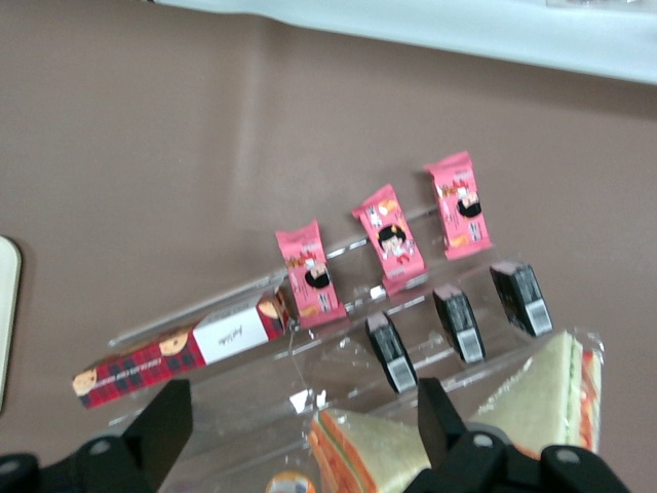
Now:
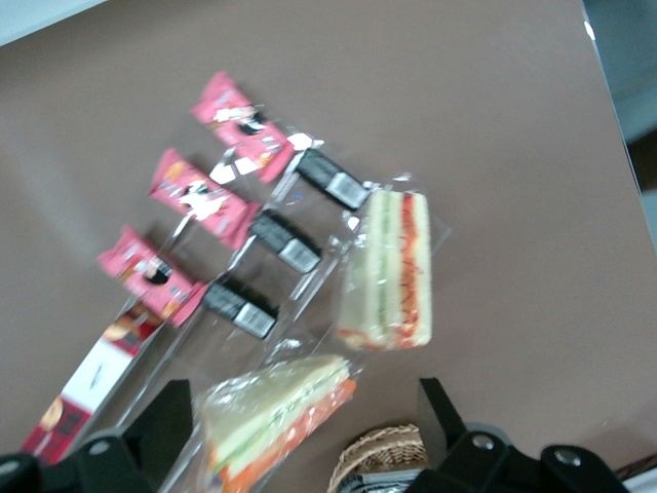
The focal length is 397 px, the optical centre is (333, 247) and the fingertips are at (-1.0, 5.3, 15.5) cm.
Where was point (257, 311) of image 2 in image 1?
[406, 368]
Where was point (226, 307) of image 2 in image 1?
[386, 350]
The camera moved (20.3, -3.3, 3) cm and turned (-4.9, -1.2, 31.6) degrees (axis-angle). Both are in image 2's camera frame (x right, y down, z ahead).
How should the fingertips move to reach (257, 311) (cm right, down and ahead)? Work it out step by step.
Match in image 1: (406, 368)
Lens distortion: small
Without the rotation = (406, 368) rotated by (4.9, 1.2, -31.6) degrees = (456, 277)
Parallax in x = 456 - 257 = 199 px
Pixels from centre = 456 - 333 = 123 px
Depth = (focal length * move right - pixels from centre * move ahead) / parallax = (397 * 20.3 - 123 * 3) / 199 = (8059.1 - 369) / 199 = 7690.1 / 199 = 38.6 cm
Right of the camera = (x - centre x) * depth / focal length = (257 - 333) * 38.6 / 397 = -7.4 cm
Down from the camera = (y - centre y) * depth / focal length = (311 - 247) * 38.6 / 397 = 6.2 cm
Offset = (right, down, depth) - fingertips = (-7.4, 6.2, 38.6) - (-1.0, 5.3, 15.5) = (-6.4, 0.9, 23.1) cm
Would closing now pinch that exact spot? no
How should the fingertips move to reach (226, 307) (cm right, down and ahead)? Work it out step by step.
Match in image 1: (386, 350)
Lens distortion: small
Without the rotation = (386, 350) rotated by (4.9, 1.2, -31.6) degrees = (430, 272)
Parallax in x = 430 - 226 = 204 px
Pixels from centre = 430 - 333 = 97 px
Depth = (focal length * move right - pixels from centre * move ahead) / parallax = (397 * 20.3 - 97 * 3) / 204 = (8059.1 - 291) / 204 = 7768.1 / 204 = 38.1 cm
Right of the camera = (x - centre x) * depth / focal length = (226 - 333) * 38.1 / 397 = -10.3 cm
Down from the camera = (y - centre y) * depth / focal length = (307 - 247) * 38.1 / 397 = 5.8 cm
Offset = (right, down, depth) - fingertips = (-10.3, 5.8, 38.1) - (-1.0, 5.3, 15.5) = (-9.3, 0.5, 22.6) cm
Would closing now pinch that exact spot? no
